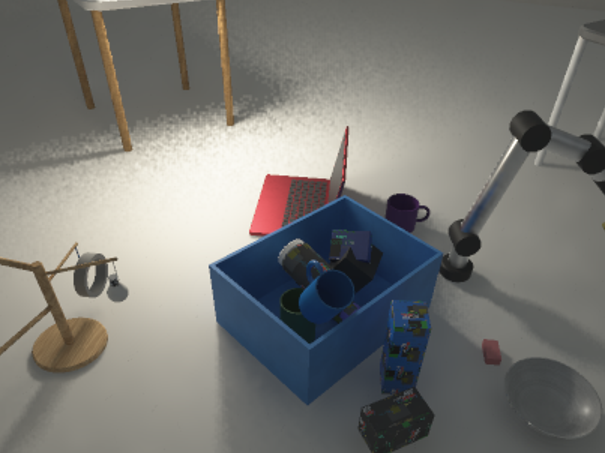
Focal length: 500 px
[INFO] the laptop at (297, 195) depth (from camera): 153.6cm
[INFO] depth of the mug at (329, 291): 100.8cm
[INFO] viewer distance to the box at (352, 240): 111.1cm
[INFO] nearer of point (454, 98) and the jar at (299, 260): The jar at (299, 260)
